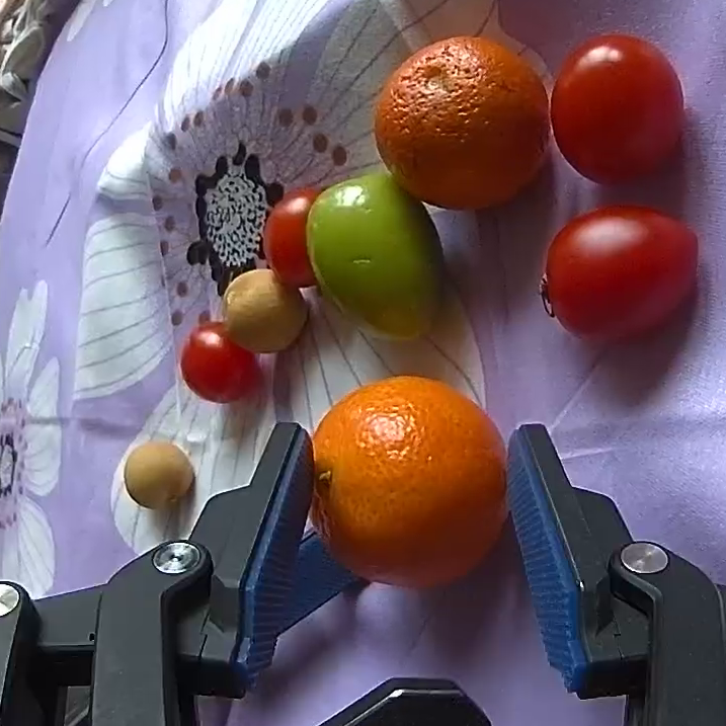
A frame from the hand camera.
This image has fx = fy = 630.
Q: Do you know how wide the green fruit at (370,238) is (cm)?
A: 3 centimeters
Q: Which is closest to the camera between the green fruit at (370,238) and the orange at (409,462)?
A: the orange
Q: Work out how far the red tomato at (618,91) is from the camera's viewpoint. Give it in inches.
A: 5 inches
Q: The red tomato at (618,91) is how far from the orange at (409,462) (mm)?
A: 82 millimeters
